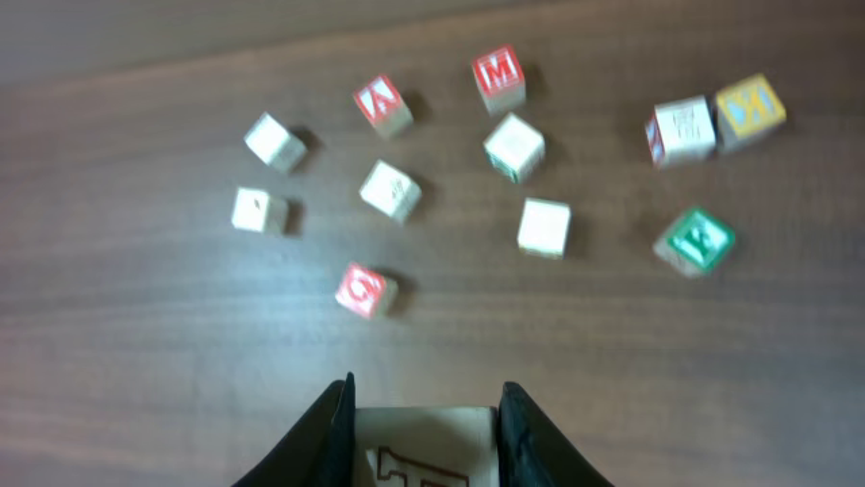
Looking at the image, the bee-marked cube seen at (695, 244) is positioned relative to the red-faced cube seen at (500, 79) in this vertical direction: down.
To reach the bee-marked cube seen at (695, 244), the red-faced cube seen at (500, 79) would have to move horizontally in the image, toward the right.
